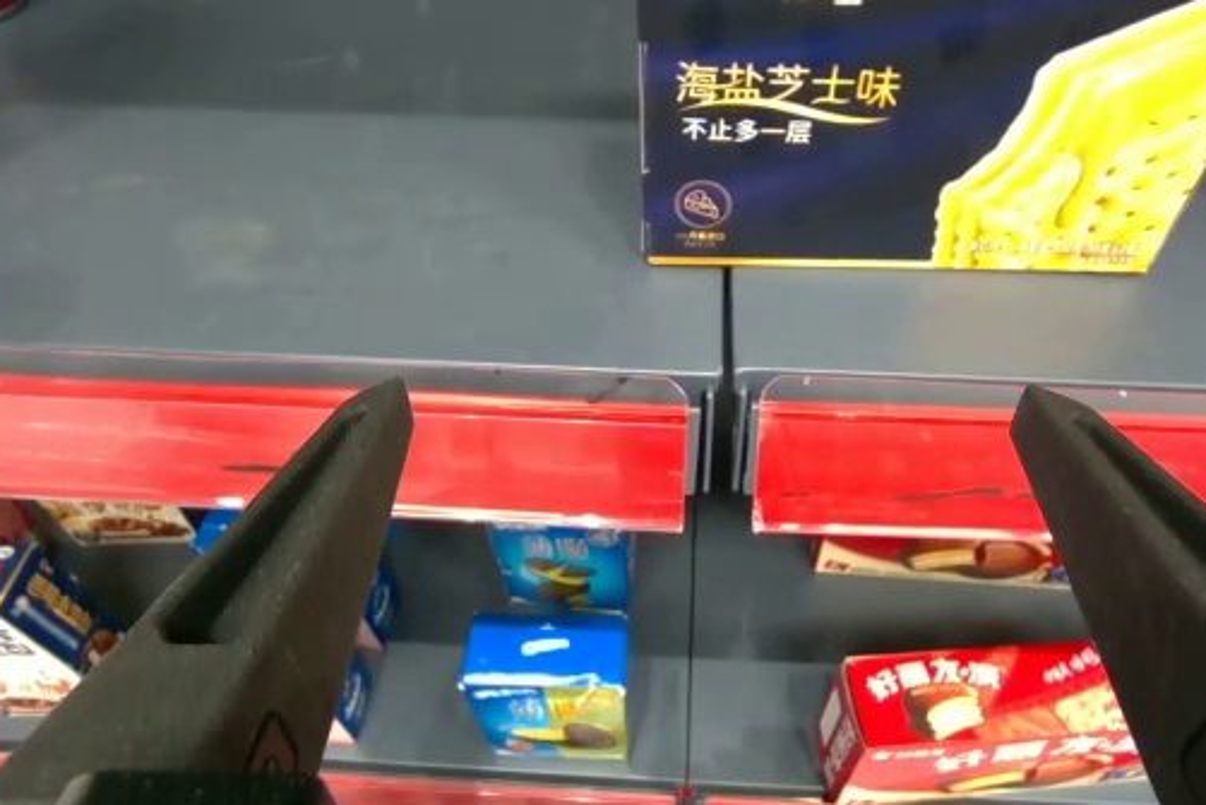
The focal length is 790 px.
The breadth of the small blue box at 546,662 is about 0.10 m.
